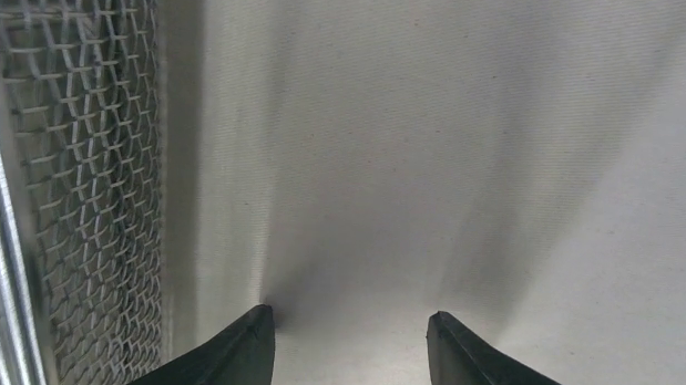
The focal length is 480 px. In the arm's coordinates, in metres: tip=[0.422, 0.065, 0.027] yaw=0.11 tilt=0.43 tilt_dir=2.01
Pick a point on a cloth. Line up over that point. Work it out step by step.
Cloth: pixel (535, 163)
Going straight down, the gripper lands at: (354, 302)
Offset right in the image ≈ 0.050 m
Offset up in the image ≈ 0.050 m
Image right, in the arm's axes = (cos(yaw), sin(yaw)) = (cos(0.11), sin(0.11)) = (0.994, 0.110)
Image up, in the arm's axes = (-sin(yaw), cos(yaw)) = (-0.110, 0.994)
Move = offset right · image right + offset up · image up = 0.050 · (0.994, 0.110) + 0.050 · (-0.110, 0.994) = (0.044, 0.055) m
Target = tip + move = (0.422, 0.065) + (0.044, 0.055) = (0.466, 0.120) m
Distance to move = √(0.044² + 0.055²) = 0.070 m
Lined up to begin with (within 0.02 m)? 0.070 ≥ 0.02, so no
